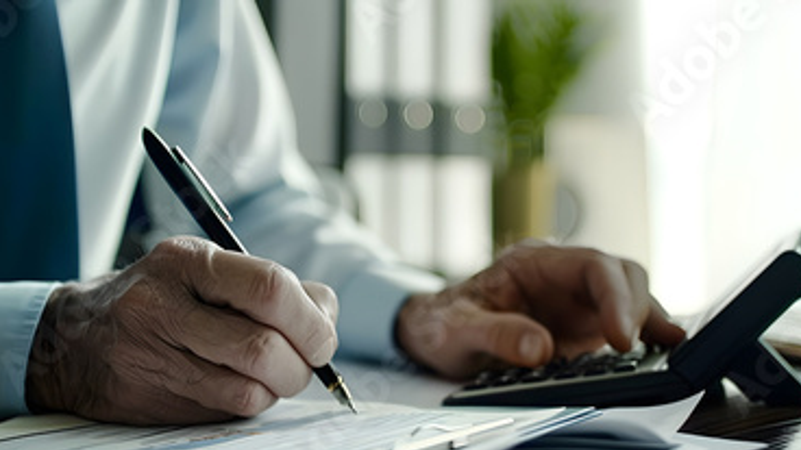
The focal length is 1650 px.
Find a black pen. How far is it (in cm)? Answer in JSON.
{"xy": [218, 227], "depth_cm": 69.0}
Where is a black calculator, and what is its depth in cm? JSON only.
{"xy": [684, 361], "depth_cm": 68.6}
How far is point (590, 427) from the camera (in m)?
0.613
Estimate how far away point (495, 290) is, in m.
0.842
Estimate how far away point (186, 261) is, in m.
0.656
